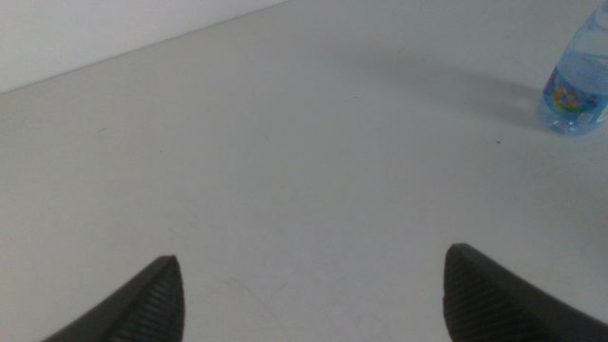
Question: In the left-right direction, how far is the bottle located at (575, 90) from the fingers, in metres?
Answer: Right by 0.240 metres

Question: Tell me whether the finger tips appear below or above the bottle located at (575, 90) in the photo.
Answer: Below

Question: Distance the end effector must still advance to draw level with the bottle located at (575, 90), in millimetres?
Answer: 284 millimetres

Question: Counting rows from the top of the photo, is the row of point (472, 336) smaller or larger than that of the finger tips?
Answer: Larger

